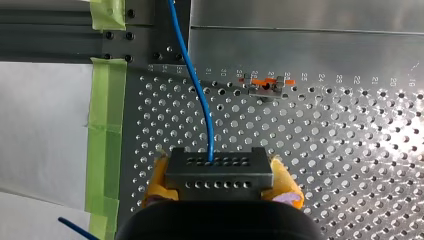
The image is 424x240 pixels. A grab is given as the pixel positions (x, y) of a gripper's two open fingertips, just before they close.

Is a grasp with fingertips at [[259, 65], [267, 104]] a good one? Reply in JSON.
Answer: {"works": true}

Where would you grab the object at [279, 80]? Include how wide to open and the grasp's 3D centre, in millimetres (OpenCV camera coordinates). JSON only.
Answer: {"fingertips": [[264, 101], [268, 65]], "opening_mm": 29, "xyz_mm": [44, -36, 246]}

